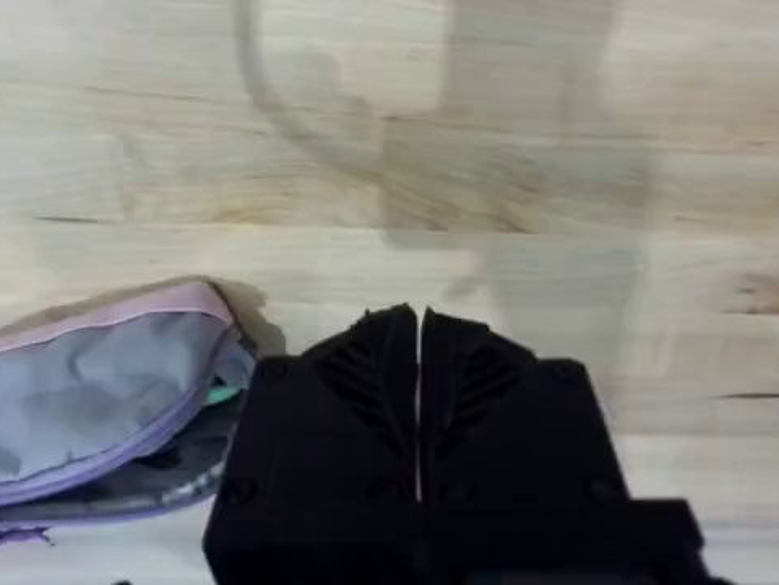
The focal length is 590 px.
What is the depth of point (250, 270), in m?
0.317
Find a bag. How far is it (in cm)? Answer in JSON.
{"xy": [57, 429], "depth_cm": 25.9}
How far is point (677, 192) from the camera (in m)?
0.298
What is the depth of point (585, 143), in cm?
28.6
